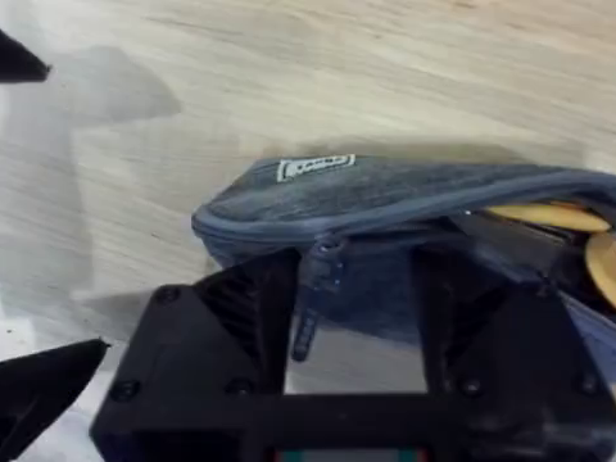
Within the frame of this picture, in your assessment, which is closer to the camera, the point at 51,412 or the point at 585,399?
the point at 585,399

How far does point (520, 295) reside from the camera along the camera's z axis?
14.0cm

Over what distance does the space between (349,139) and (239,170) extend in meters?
0.065

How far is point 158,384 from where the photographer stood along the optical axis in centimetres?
11.8

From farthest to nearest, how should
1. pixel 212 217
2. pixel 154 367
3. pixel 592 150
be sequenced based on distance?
pixel 592 150 > pixel 212 217 > pixel 154 367

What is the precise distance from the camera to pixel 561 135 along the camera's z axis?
0.799 ft

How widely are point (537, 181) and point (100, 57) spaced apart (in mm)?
244

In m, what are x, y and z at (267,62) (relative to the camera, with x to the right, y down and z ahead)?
(-0.022, -0.095, 0.264)

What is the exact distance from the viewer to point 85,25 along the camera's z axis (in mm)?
278

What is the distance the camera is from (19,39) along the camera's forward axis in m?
0.284

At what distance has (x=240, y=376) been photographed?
0.119 metres

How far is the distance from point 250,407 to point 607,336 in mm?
176

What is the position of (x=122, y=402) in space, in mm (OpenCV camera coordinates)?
(-43, 40, 113)

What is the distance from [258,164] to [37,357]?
12.9 centimetres

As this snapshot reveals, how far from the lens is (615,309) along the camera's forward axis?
0.213 m

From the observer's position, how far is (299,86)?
0.263 m

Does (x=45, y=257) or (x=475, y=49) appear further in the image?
(x=45, y=257)

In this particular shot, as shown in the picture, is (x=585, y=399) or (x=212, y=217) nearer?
(x=585, y=399)

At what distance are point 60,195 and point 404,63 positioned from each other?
0.692 ft

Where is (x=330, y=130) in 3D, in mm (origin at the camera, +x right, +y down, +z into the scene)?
(13, -56, 261)

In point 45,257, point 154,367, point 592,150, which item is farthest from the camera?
point 45,257

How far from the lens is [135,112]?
277 mm

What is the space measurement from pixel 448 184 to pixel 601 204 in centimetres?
8.3
